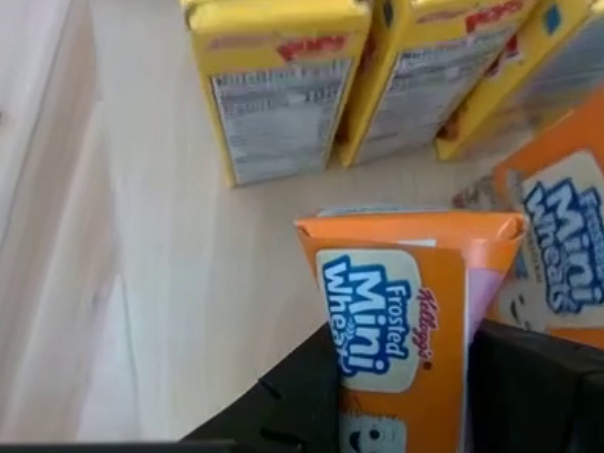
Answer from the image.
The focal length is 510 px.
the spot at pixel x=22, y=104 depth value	15.6 in
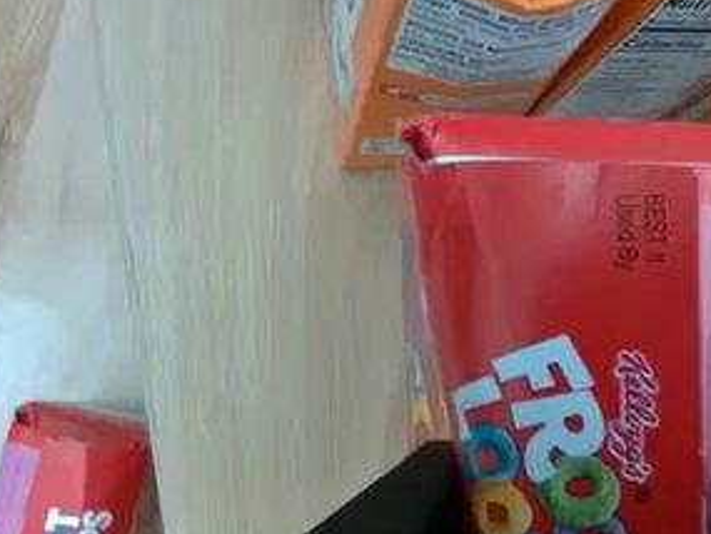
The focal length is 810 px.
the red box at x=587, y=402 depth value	3.2 in
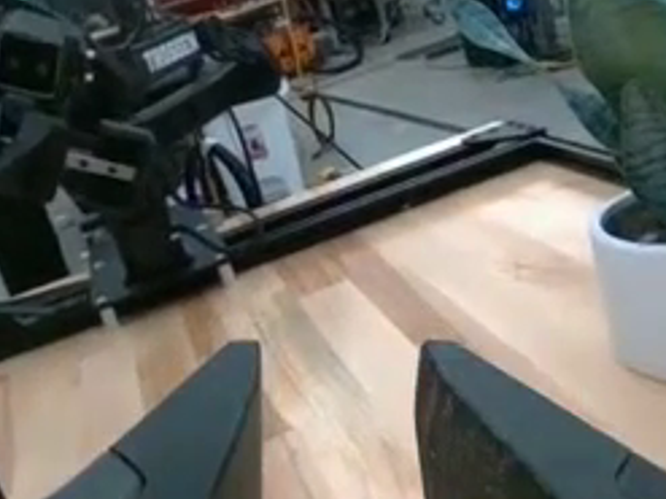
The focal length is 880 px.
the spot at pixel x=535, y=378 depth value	19.2 in
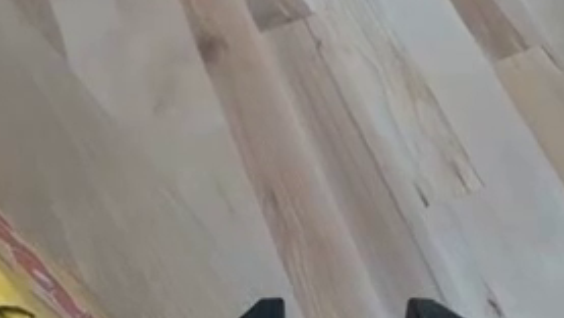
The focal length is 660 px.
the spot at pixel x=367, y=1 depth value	19.0 in
